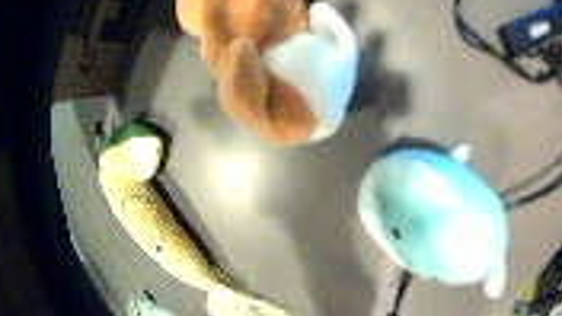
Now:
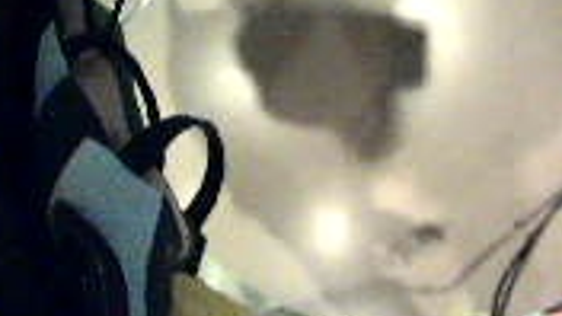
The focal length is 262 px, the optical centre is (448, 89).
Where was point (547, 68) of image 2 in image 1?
[266, 197]
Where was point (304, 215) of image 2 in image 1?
[211, 309]
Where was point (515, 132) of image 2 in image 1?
[273, 248]
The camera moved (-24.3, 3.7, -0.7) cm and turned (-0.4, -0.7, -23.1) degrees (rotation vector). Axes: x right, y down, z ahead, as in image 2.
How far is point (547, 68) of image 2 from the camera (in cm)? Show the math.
In image 1: (266, 197)
Lens distortion: too large to triangulate
Depth by eye: about 18.0 cm
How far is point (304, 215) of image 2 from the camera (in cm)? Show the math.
In image 1: (211, 309)
Lens distortion: too large to triangulate
Depth by eye: about 14.3 cm
